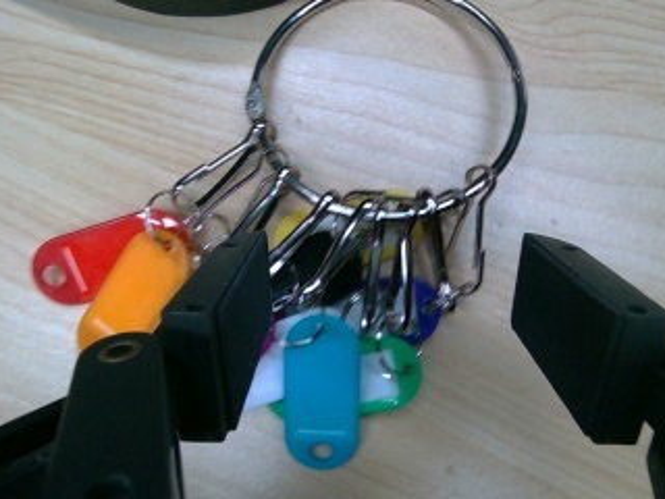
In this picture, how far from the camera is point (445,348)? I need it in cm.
About 14.0 cm

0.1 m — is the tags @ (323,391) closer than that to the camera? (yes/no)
No

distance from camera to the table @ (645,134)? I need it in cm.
About 14.6 cm

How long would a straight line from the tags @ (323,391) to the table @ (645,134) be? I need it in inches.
About 5.3 in

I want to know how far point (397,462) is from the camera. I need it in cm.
About 13.6 cm

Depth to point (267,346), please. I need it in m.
About 0.134 m

